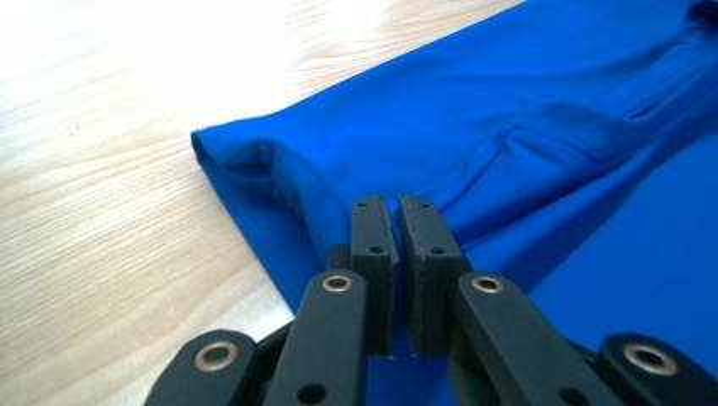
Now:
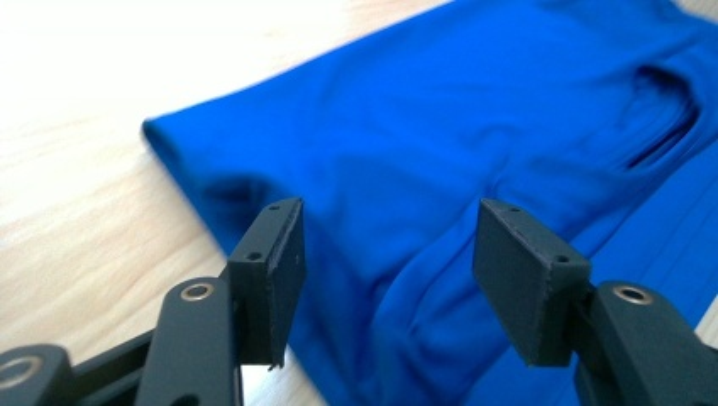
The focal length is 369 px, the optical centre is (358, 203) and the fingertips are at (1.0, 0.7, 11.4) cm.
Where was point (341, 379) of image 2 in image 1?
out of view
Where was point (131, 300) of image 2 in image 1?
[197, 317]
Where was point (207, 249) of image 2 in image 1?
[261, 275]
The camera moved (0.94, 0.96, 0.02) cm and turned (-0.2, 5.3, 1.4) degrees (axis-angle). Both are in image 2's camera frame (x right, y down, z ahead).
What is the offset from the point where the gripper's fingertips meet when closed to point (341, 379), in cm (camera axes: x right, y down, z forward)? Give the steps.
Match in image 1: out of view, so can't triangulate
Depth by eye ≈ 10.5 cm
Right of the camera = (x − centre x) × depth / focal length = (341 − 358) × 10.5 / 369 = -0.5 cm
Down from the camera = (y − centre y) × depth / focal length = (379 − 203) × 10.5 / 369 = 5.0 cm
From the fingertips = (right, down, depth) − fingertips = (-0.5, 5.0, 10.5) − (1.0, 0.7, 11.4) = (-1.5, 4.3, -0.9) cm
Between the fingers? no
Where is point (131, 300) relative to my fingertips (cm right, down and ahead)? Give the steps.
Match in image 1: (197, 317)
Lens distortion: small
With the camera's turn undone = (197, 317) rotated by (0.2, -5.3, -1.4) degrees = (158, 325)
Shift in x = 158 − 131 = 27 px
Pixels from centre = 158 − 358 = -200 px
Depth = (focal length × move right − pixels from centre × move ahead) / shift = (369 × 0.94 − (-200) × 0.02) / 27 = (346.86 − (-4)) / 27 = 350.86 / 27 = 13.0 cm
Right of the camera = (x − centre x) × depth / focal length = (131 − 358) × 13.0 / 369 = -8.0 cm
Down from the camera = (y − centre y) × depth / focal length = (300 − 203) × 13.0 / 369 = 3.4 cm
From the fingertips = (right, down, depth) − fingertips = (-8.0, 3.4, 13.0) − (1.0, 0.7, 11.4) = (-9.0, 2.7, 1.6) cm
Between the fingers? no
